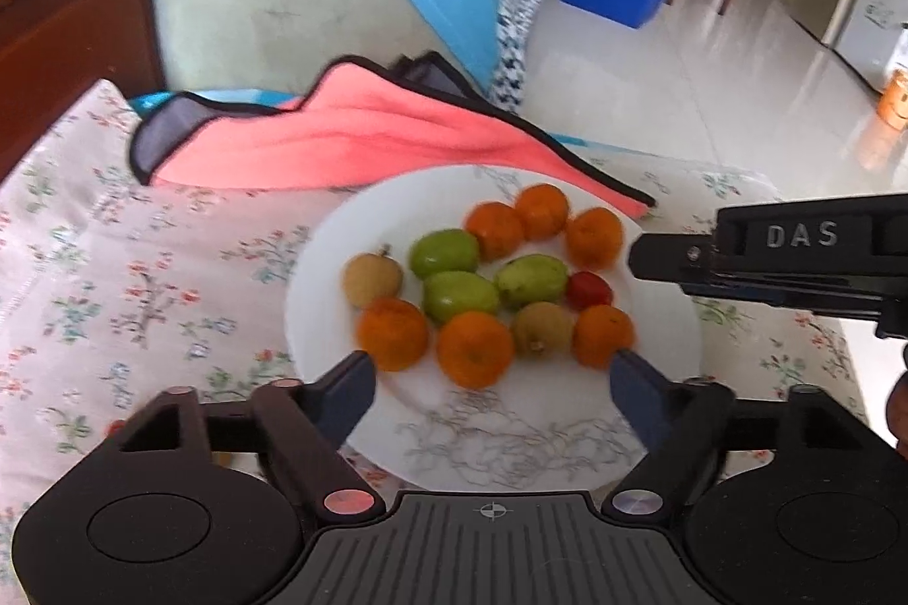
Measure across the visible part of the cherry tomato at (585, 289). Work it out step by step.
Physical size: about 2.3 cm
Edge pixels: (565, 294), (609, 285)
Size in the image = sqrt((609 - 565)^2 + (294 - 285)^2) = 45 px
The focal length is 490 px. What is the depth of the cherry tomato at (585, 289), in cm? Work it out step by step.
Distance from the camera = focal length * physical size / size in the image = 490 * 2.3 / 45 = 25.0 cm
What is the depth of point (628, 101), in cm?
117.6
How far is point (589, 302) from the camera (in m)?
0.242
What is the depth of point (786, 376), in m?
0.245
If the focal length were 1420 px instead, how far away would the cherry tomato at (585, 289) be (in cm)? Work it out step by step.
Distance from the camera = focal length * physical size / size in the image = 1420 * 2.3 / 45 = 72.6 cm
